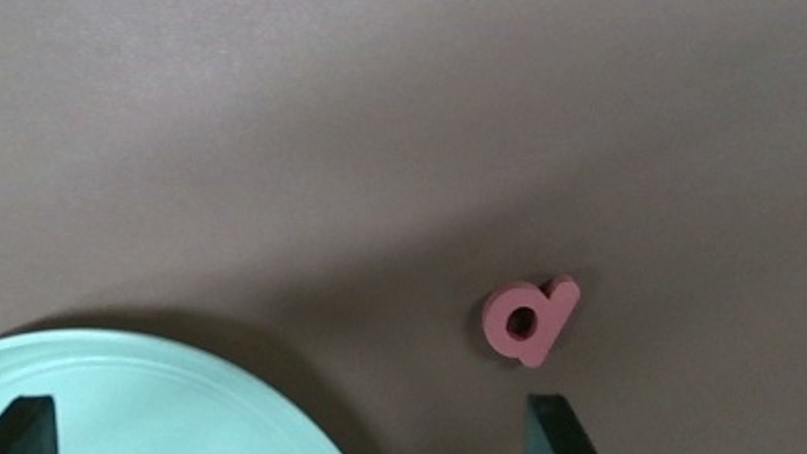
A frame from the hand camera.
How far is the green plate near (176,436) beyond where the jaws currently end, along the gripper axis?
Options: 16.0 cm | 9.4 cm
9.4 cm
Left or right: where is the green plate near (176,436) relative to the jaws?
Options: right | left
left
